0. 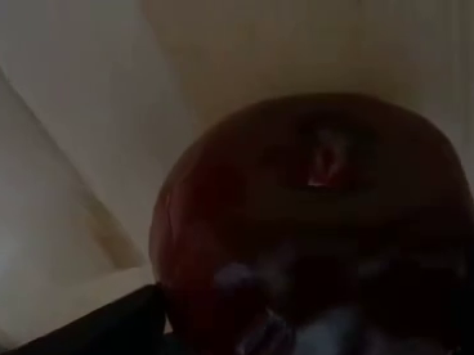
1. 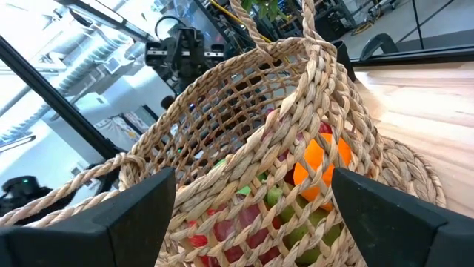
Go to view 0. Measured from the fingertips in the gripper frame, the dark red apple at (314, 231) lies 0.2 cm to the left, 2.6 cm up and 1.4 cm back.
